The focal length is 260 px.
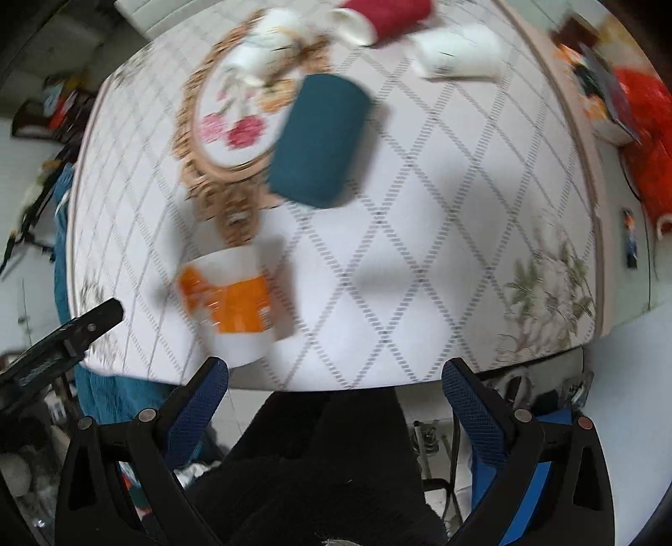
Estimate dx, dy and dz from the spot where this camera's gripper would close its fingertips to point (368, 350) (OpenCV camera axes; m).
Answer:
(0.030, 0.025, 0.107)

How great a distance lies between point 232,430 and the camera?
3.599 ft

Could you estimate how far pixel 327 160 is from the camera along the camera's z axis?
0.584ft

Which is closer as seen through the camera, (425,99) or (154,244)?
(425,99)

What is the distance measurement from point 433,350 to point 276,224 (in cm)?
19.1

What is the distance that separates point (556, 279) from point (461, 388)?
0.230m

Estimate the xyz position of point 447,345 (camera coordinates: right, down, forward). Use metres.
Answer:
(0.107, 0.058, 0.225)

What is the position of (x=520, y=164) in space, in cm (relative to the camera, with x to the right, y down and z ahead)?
(19.6, -12.7, 19.9)

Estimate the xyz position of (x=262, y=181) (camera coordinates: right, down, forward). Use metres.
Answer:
(-0.071, -0.102, 0.234)

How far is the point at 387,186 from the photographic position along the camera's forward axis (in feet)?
0.727

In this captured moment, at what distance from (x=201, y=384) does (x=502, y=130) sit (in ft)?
1.077

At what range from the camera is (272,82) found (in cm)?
22.3

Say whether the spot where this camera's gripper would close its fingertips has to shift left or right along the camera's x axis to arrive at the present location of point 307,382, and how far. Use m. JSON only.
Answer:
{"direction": "left", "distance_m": 0.029}

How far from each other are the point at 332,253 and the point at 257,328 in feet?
0.306

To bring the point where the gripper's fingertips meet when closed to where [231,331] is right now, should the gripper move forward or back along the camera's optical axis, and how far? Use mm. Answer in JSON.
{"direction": "forward", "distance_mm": 65}

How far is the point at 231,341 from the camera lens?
0.644 ft

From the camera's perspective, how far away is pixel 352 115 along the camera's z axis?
0.175 m

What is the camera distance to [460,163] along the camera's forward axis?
21.1 cm

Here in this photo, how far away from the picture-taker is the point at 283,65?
0.675 feet

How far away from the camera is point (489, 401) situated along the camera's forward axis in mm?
70

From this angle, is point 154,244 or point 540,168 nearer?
point 540,168

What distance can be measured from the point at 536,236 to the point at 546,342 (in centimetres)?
11.8

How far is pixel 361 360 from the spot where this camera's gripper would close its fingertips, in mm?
117

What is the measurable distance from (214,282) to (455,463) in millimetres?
814
